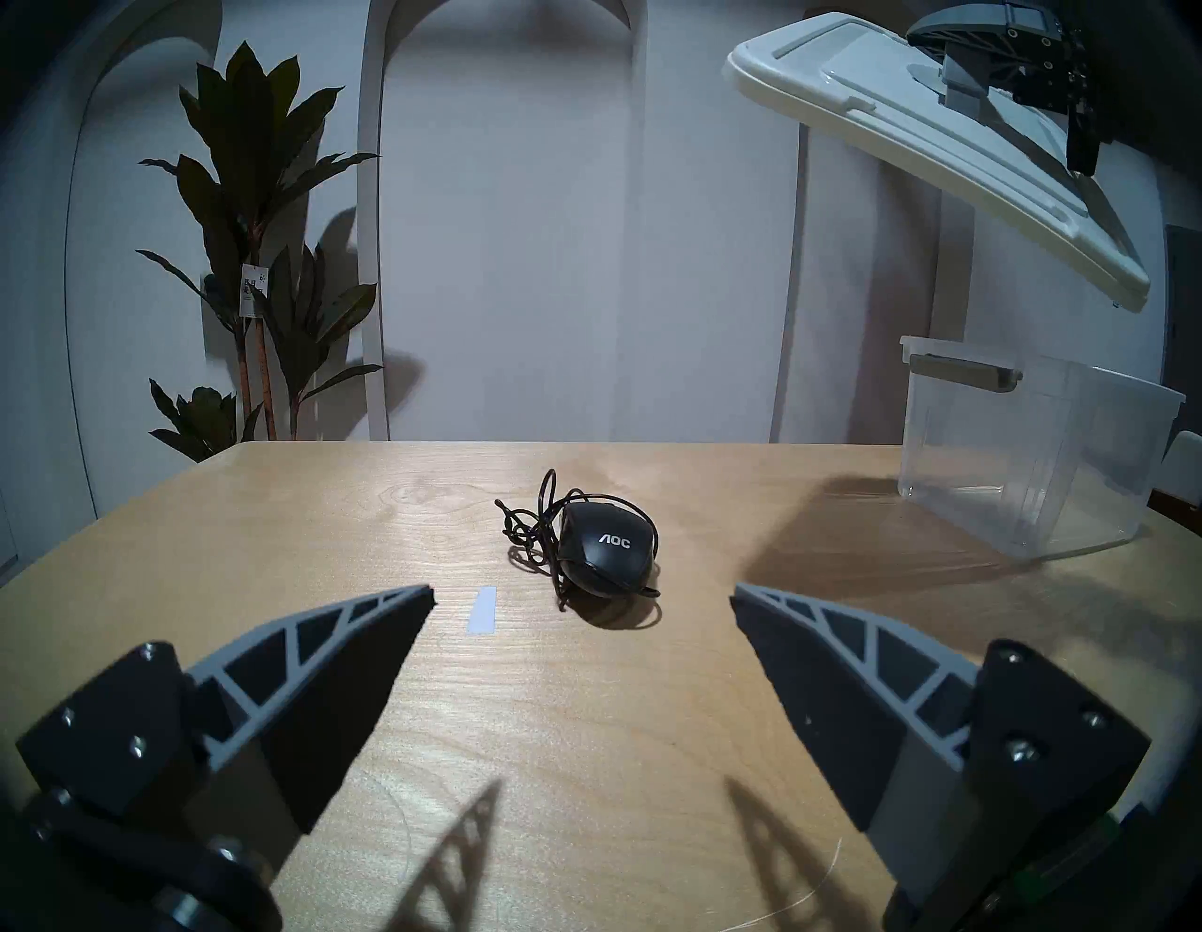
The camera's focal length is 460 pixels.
| required jaw opening for the black mouse at pixel (607, 545) | 54 millimetres. |
| nearer item, the black mouse at pixel (607, 545) vs the storage container at pixel (1033, 451) | The black mouse. |
| point-to-point distance the storage container at pixel (1033, 451)–the black mouse at pixel (607, 545) | 331 millimetres. |
